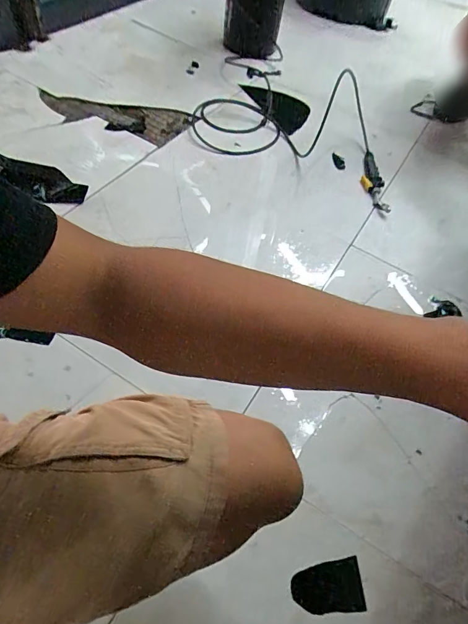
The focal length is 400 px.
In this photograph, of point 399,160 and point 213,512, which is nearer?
point 213,512

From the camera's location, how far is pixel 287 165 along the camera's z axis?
3.775 feet

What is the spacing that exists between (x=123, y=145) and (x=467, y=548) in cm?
117.8

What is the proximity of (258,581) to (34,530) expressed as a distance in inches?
15.94

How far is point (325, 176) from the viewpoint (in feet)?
3.832

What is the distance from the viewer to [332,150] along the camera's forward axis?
1214mm

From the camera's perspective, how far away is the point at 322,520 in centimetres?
63.7

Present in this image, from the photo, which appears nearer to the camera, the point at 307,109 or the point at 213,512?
the point at 213,512

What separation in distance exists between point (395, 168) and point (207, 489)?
1221 millimetres

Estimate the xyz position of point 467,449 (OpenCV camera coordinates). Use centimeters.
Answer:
(41.9, 24.7, 71.3)

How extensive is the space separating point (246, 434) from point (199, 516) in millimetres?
89

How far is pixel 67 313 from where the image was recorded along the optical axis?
0.791 ft

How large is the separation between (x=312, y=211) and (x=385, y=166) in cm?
31.0

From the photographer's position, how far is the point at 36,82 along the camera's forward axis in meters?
1.206

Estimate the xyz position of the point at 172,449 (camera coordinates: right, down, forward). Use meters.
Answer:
(-0.055, 0.122, 0.354)

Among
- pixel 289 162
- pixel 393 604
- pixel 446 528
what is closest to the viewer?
pixel 393 604

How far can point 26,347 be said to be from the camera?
723 mm

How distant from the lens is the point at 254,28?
1264 mm

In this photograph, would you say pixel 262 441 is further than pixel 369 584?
No

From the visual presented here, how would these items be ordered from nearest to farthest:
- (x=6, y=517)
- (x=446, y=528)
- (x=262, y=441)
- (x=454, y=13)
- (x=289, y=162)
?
1. (x=6, y=517)
2. (x=262, y=441)
3. (x=446, y=528)
4. (x=289, y=162)
5. (x=454, y=13)

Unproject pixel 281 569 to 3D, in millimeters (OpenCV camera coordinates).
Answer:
(72, 387, 598)

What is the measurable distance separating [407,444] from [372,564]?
21.2 cm

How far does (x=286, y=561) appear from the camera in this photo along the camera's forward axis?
0.604m
